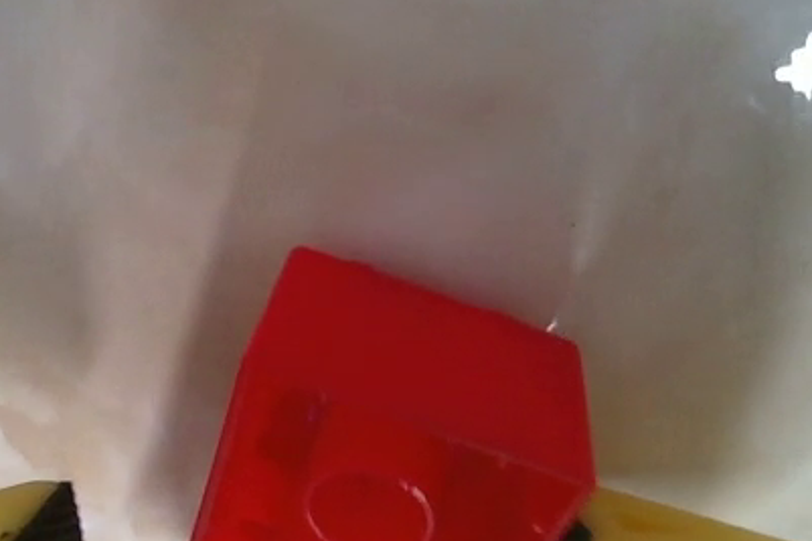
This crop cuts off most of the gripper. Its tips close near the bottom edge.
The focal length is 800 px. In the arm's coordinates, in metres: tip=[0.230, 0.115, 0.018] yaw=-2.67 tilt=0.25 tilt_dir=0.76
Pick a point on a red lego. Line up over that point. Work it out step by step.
Red lego: at (401, 475)
Where the gripper would land: (305, 520)
Gap right in the image ≈ 0.011 m
Gap up in the image ≈ 0.022 m
Image right, in the arm's axes = (cos(yaw), sin(yaw)) = (cos(-2.67), sin(-2.67)) = (-0.891, -0.454)
Image up, in the arm's axes = (-sin(yaw), cos(yaw)) = (0.454, -0.891)
Move = gap right * image right + gap up * image up = 0.011 * (-0.891, -0.454) + 0.022 * (0.454, -0.891) = (0.000, -0.025) m
New position = tip + move = (0.230, 0.115) + (0.000, -0.025) = (0.230, 0.090) m
Length of the move = sqrt(0.000^2 + (-0.025)^2) = 0.025 m
Already lined up (within 0.02 m)? 0.025 >= 0.02, so no
